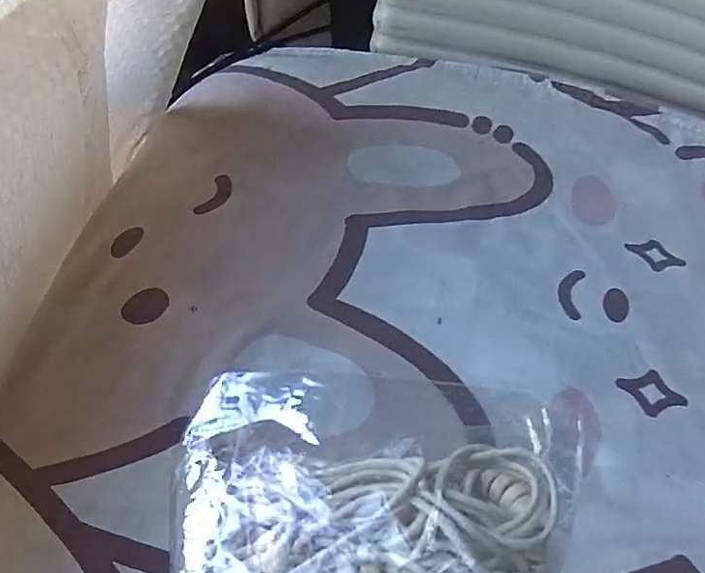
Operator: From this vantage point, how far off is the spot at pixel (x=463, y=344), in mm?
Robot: 332 millimeters
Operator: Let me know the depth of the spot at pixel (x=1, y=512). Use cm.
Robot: 27 centimeters
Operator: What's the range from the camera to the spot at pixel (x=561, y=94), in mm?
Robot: 480 millimeters
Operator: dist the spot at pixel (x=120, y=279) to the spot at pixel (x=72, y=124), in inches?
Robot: 3 inches
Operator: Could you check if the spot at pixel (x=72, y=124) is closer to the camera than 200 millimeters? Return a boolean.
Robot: false
